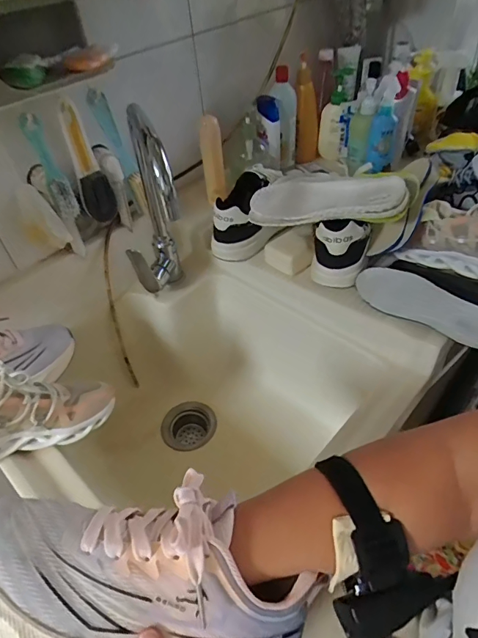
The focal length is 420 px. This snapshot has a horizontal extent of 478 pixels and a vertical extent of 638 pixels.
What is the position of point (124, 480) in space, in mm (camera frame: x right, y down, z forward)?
(-220, 312, 806)

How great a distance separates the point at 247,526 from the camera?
28.9 centimetres

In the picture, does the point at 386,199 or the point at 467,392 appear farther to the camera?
the point at 467,392

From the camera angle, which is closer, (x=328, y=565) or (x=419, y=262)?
(x=328, y=565)

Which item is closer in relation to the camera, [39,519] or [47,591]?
[47,591]

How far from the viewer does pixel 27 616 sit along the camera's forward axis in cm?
24.5

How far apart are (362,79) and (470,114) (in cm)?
36.5

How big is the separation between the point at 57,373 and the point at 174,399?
13.03 inches

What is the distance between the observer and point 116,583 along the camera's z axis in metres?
0.26

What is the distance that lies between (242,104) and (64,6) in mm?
352

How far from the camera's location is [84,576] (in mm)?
258

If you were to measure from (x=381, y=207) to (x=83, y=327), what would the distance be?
53.0cm

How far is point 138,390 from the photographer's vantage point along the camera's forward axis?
0.91 metres

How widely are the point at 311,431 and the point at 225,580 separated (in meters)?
0.57

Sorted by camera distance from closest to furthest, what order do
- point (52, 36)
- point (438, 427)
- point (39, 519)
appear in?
point (39, 519) < point (438, 427) < point (52, 36)

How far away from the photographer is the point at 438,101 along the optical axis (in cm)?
109.0

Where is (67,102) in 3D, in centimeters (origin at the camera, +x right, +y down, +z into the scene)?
(-24.7, -31.2, 60.0)

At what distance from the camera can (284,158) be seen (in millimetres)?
938

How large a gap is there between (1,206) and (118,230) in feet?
0.67

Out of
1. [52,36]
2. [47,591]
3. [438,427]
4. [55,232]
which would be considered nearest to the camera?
[47,591]

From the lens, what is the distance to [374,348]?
644 millimetres

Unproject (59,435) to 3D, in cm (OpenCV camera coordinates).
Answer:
(-24.5, 15.9, 56.7)

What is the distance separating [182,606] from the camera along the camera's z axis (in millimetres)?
257
